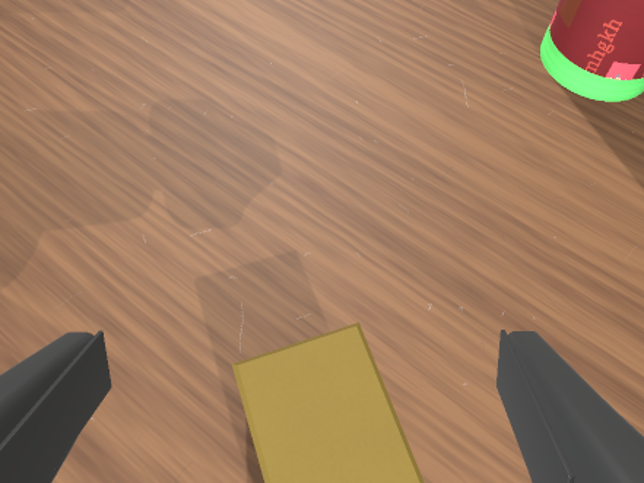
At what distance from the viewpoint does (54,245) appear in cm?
24.2

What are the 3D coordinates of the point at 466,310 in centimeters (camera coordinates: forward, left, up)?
(23.1, -5.8, -2.7)

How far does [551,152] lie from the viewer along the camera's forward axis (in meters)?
0.275

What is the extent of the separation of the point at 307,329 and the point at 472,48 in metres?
0.184

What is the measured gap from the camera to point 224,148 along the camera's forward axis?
0.271 metres

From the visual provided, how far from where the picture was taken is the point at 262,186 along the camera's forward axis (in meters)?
0.260

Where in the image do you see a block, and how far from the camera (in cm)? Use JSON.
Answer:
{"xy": [333, 456], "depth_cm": 15.5}

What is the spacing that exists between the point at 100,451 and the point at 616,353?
191 millimetres

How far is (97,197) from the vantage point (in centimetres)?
25.5

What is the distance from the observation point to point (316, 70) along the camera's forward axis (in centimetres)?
29.9

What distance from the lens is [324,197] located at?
0.258 metres

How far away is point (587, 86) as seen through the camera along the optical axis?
0.951ft

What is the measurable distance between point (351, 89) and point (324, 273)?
0.105 meters

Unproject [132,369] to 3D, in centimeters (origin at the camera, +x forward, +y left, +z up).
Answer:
(21.6, 6.7, -4.6)

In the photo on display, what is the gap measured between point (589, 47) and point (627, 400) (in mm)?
166
